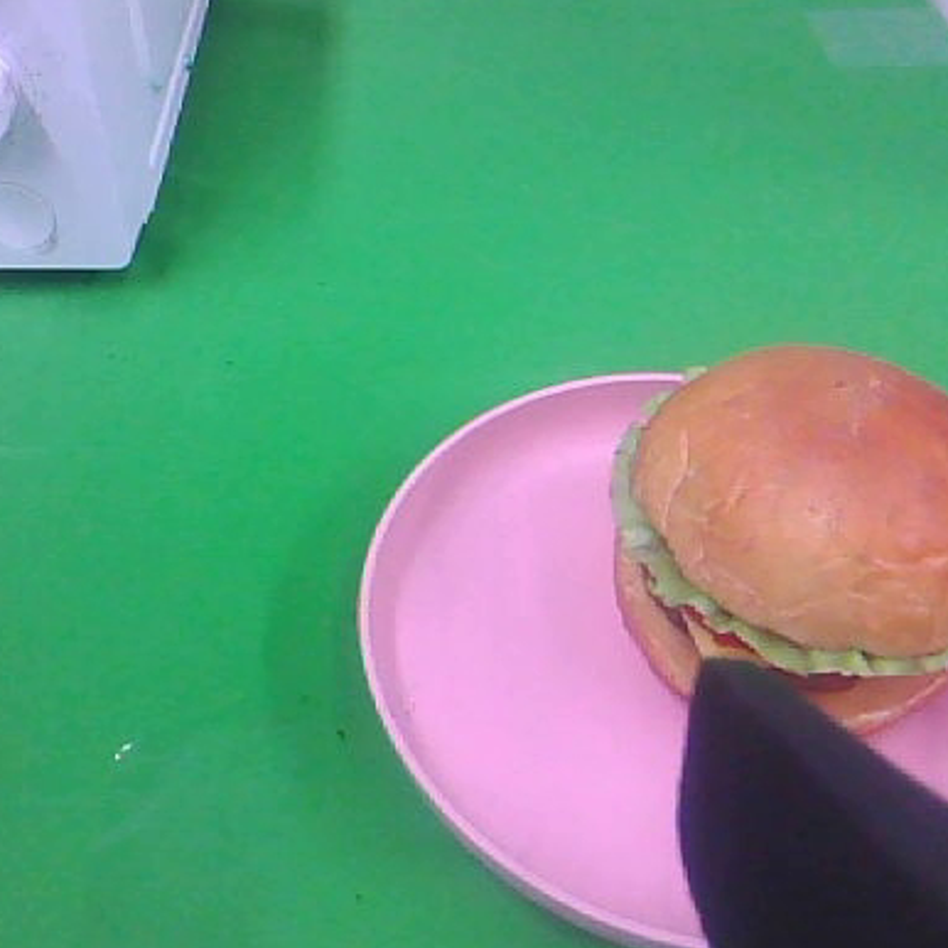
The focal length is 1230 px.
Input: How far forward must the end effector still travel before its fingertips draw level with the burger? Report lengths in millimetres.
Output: 189 millimetres.
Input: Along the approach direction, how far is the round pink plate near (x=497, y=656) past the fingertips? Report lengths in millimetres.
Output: 245 millimetres.
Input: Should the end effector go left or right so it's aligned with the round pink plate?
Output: Right.
